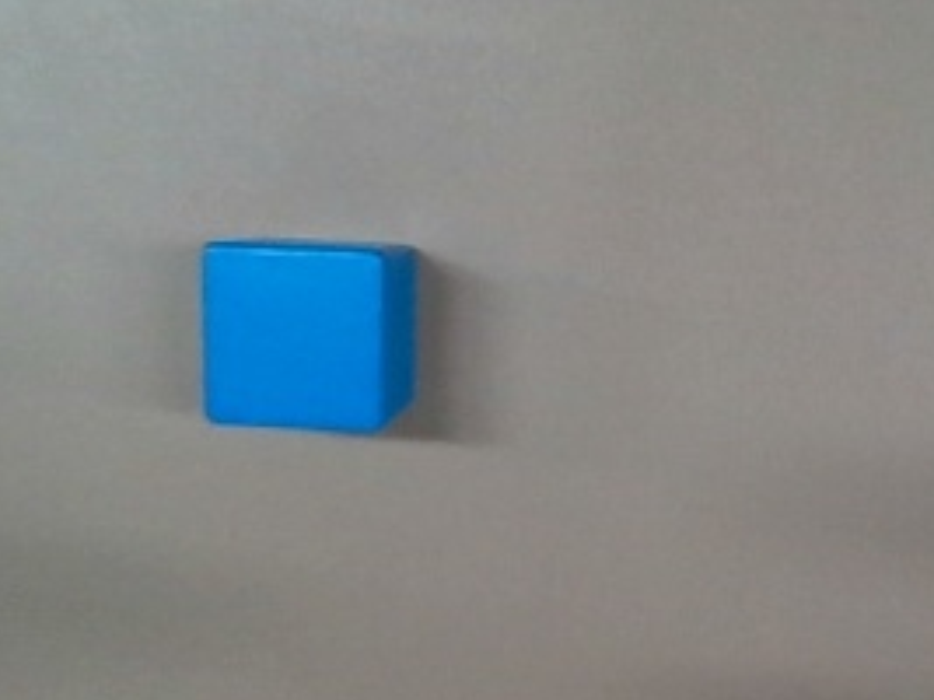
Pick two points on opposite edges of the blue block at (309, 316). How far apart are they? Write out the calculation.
Real span: about 5.0 cm
Endpoints: (309, 243), (309, 428)
Span in pixels = 428 - 243 = 185 px
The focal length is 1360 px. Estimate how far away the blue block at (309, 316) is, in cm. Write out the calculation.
Depth = focal length * real span / span in pixels = 1360 * 5.0 / 185 = 36.8 cm
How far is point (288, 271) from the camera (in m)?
0.36
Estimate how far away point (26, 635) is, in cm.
43.0
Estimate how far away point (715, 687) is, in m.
0.43
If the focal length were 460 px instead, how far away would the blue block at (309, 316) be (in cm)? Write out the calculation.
Depth = focal length * real span / span in pixels = 460 * 5.0 / 185 = 12.4 cm
